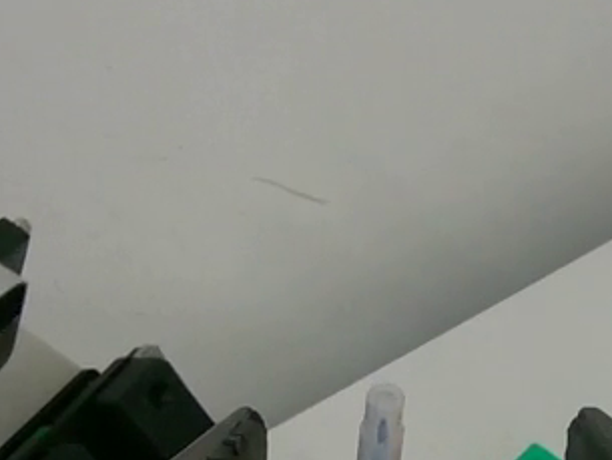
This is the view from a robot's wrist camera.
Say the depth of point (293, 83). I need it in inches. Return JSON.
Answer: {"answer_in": 27.9}
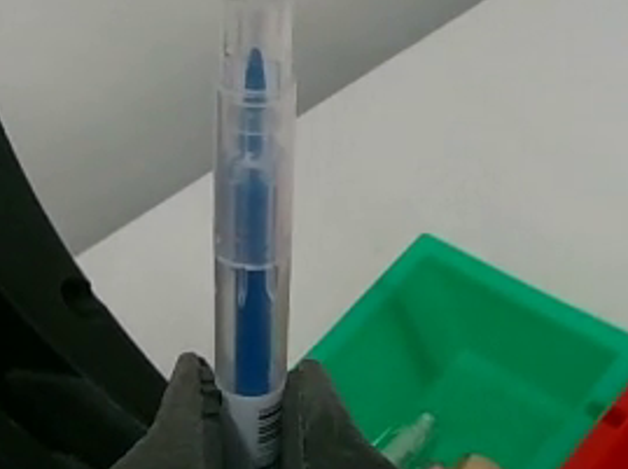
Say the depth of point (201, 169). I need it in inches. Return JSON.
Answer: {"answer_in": 29.6}
